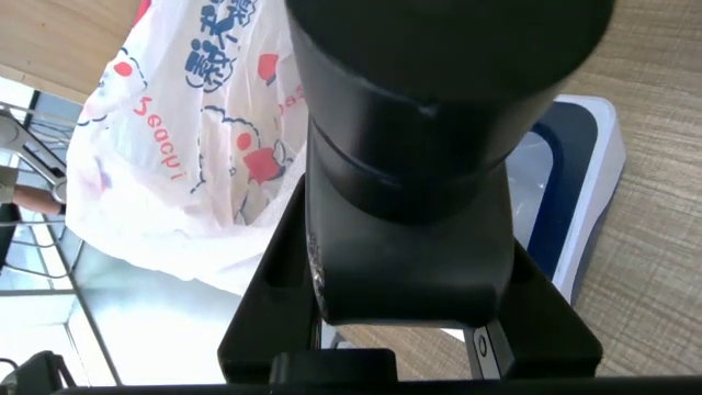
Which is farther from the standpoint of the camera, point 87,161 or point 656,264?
point 87,161

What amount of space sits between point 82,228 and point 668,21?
364 millimetres

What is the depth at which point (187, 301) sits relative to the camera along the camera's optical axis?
1684mm

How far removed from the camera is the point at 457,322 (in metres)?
0.071

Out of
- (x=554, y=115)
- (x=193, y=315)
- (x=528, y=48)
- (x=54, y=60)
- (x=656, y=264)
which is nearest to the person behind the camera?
(x=528, y=48)

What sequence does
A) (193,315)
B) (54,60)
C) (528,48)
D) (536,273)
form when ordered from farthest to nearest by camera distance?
1. (193,315)
2. (54,60)
3. (536,273)
4. (528,48)

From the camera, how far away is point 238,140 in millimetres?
351

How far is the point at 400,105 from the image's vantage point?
4.0cm

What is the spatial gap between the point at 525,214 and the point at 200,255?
198 millimetres

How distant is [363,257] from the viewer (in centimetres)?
6.6

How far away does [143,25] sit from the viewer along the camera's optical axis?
262 millimetres

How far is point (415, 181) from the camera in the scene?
0.054 m

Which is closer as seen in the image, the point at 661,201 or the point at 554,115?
the point at 554,115

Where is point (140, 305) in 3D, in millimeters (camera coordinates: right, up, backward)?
(-1138, -600, -1925)

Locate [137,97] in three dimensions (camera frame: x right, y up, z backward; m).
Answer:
(-0.158, 0.073, -0.264)

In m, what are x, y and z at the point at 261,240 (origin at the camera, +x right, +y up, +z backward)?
(-0.058, -0.030, -0.233)

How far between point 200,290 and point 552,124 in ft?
5.774

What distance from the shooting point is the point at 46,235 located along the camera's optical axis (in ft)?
9.108

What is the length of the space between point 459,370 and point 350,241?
0.163 meters

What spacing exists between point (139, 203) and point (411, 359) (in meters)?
0.242

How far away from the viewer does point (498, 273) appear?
6.7cm

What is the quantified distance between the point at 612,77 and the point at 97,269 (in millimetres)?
2903
